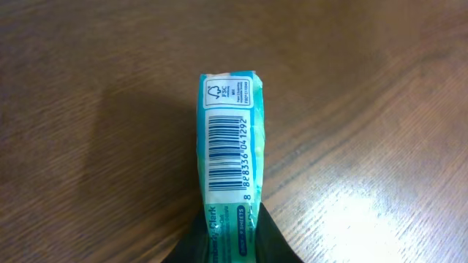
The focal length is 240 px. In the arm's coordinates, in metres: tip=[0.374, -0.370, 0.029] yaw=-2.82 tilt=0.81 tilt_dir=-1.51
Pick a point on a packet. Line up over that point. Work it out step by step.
Packet: pixel (229, 109)
Spot straight below the gripper: (232, 215)
Offset right in the picture ≈ -0.007 m
Offset up in the picture ≈ 0.037 m
Picture right, in the arm's axes = (cos(yaw), sin(yaw)) = (cos(-2.82), sin(-2.82)) = (-0.949, -0.316)
Picture up, in the arm's axes = (-sin(yaw), cos(yaw)) = (0.316, -0.949)
Move = offset right · picture right + offset up · picture up = -0.007 · (-0.949, -0.316) + 0.037 · (0.316, -0.949) = (0.018, -0.033) m
Target = tip + move = (0.374, -0.370) + (0.018, -0.033) = (0.392, -0.403) m
Distance to move = √(0.018² + (-0.033)²) = 0.038 m
Lined up to begin with (within 0.02 m)? 0.038 ≥ 0.02, so no
